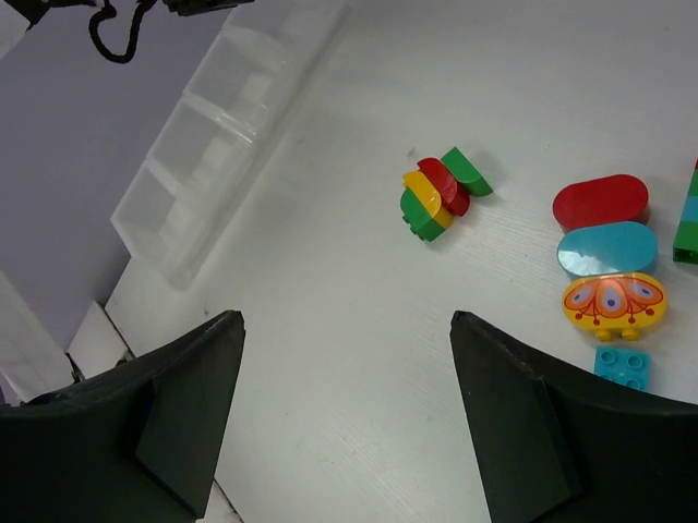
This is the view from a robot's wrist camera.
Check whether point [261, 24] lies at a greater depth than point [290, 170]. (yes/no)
yes

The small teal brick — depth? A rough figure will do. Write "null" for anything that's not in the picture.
29 cm

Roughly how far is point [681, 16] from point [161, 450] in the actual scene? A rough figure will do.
48 cm

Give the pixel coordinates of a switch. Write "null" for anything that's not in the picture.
null

